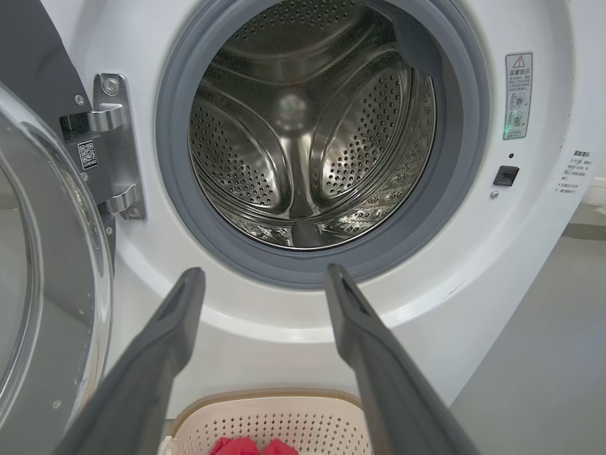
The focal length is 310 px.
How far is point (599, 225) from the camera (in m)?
1.04
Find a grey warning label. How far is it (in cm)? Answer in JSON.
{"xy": [519, 60], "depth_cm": 26.3}
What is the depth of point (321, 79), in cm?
53.7
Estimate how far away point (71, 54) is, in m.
0.22
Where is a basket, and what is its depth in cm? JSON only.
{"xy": [312, 418], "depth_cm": 44.6}
